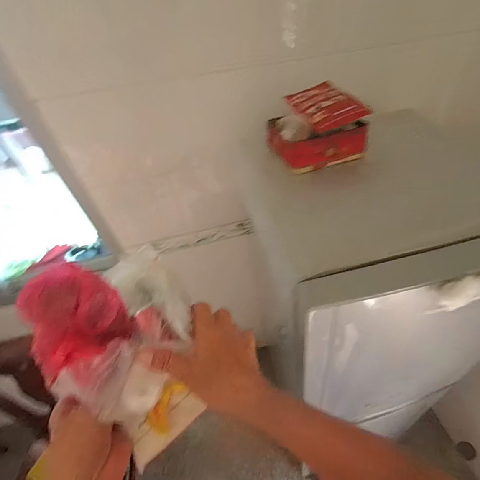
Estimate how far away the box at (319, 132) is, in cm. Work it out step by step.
Endpoints: (266, 128), (368, 128)
Real size ≈ 22.5 cm
Apparent size = 368 - 266 = 102 px
Focal length ≈ 280 px
Depth = focal length × real size / apparent size = 280 × 22.5 / 102 = 61.8 cm
